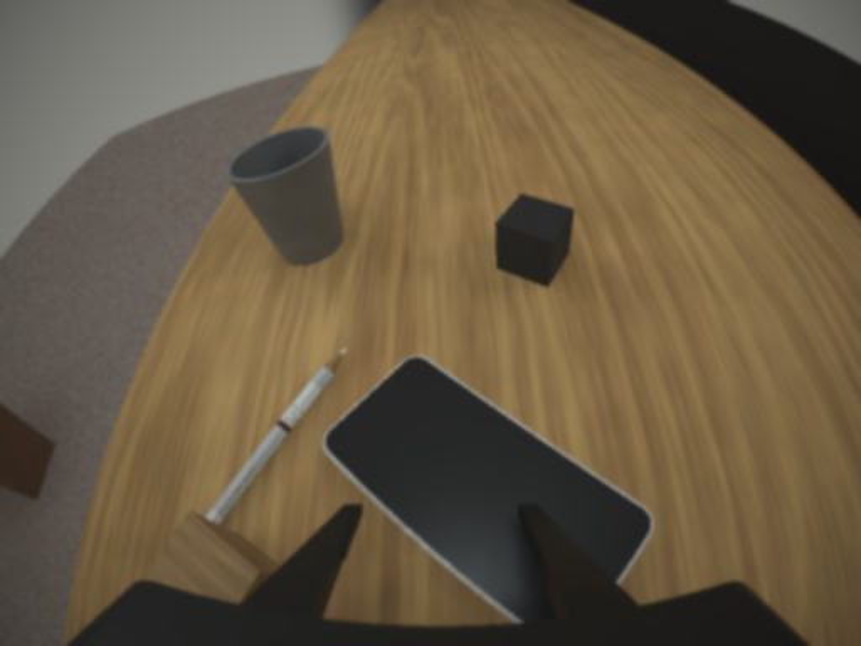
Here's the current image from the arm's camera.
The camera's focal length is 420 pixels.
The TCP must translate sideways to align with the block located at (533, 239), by 2.0 in to the right.
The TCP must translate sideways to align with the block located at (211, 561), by 3.3 in to the left.
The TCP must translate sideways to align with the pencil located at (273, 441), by 3.2 in to the left.
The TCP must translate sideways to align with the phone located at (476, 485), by 0.6 in to the right.
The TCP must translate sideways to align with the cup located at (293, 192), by 3.4 in to the left.
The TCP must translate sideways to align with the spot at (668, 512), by 3.9 in to the right.
